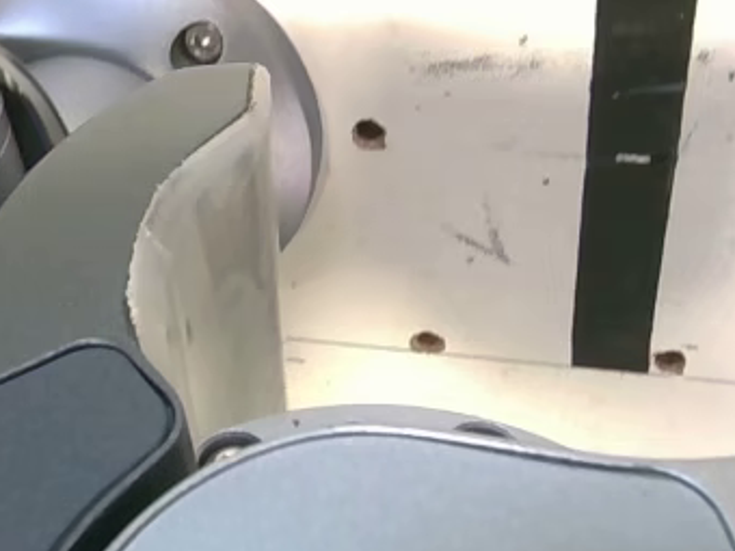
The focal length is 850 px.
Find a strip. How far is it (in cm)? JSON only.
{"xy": [649, 65], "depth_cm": 19.0}
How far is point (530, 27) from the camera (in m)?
0.19
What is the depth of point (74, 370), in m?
0.07
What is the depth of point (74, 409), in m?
0.07
